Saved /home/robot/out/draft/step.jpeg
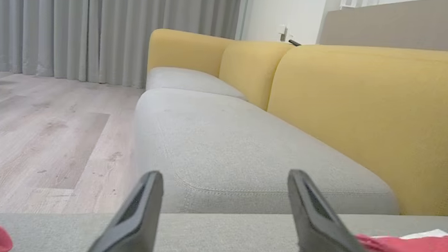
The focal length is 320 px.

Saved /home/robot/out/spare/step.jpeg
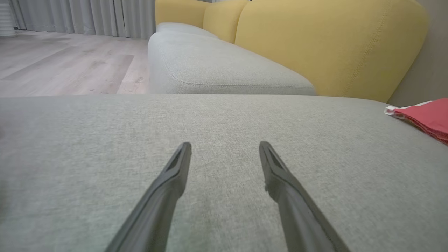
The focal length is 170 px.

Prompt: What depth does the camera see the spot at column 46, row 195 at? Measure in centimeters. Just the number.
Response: 10

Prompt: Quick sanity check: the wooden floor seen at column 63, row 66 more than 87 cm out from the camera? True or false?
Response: True

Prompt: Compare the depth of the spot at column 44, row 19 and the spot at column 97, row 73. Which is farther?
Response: spot at column 44, row 19

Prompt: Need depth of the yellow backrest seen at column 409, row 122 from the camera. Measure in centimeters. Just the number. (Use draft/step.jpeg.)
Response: 80

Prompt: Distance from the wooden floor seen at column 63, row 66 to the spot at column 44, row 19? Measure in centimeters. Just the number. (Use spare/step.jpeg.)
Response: 209

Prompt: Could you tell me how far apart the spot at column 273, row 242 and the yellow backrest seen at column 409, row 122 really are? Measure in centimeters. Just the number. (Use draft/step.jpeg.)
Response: 63

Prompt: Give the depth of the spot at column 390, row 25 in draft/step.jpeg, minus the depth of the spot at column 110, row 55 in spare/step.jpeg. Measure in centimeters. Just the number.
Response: -40

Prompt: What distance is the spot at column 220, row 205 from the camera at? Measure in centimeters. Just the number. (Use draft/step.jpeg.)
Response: 58

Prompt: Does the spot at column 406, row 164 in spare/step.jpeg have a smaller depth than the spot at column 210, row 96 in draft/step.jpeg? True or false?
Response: True

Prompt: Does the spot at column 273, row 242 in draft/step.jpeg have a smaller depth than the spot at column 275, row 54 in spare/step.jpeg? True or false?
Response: True

